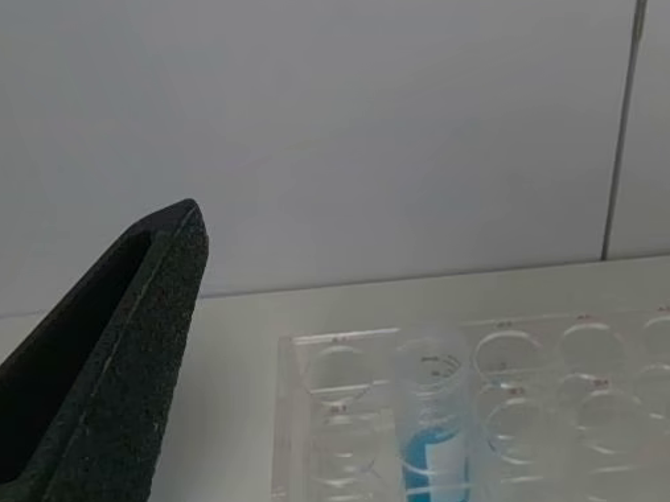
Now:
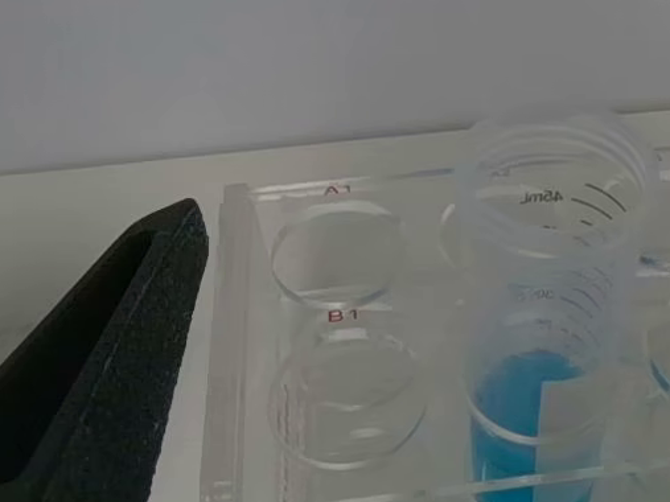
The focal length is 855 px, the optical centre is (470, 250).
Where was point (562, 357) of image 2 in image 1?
[438, 432]
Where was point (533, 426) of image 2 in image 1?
[425, 465]
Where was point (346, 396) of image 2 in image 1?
[339, 449]
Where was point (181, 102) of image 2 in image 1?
[247, 261]
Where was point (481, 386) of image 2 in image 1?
[404, 446]
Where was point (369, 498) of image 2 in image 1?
[348, 497]
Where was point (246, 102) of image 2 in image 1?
[287, 261]
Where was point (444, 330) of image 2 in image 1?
[389, 416]
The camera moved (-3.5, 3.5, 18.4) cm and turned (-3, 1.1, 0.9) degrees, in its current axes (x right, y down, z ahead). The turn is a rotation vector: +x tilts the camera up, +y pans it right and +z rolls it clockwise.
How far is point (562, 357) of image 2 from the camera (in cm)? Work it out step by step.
Same point in image 1: (438, 432)
Lens distortion: small
With the camera's turn undone = (438, 432) rotated by (3, -1.1, -0.9) degrees = (424, 386)
Parallax in x = 424 - 562 = -138 px
Pixels from centre = 424 - 470 = -46 px
Depth = (focal length * move right - pixels from centre * move ahead) / parallax = (855 * (-3.5) - (-46) * 18.4) / (-138) = (-2992.5 - (-846.4)) / (-138) = -2146.1 / (-138) = 15.6 cm
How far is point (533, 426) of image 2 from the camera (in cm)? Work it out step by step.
Same point in image 1: (425, 465)
Lens distortion: small
With the camera's turn undone = (425, 465) rotated by (3, -1.1, -0.9) degrees = (412, 419)
Parallax in x = 412 - 533 = -121 px
Pixels from centre = 412 - 470 = -58 px
Depth = (focal length * move right - pixels from centre * move ahead) / parallax = (855 * (-3.5) - (-58) * 18.4) / (-121) = (-2992.5 - (-1067.2)) / (-121) = -1925.3 / (-121) = 15.9 cm
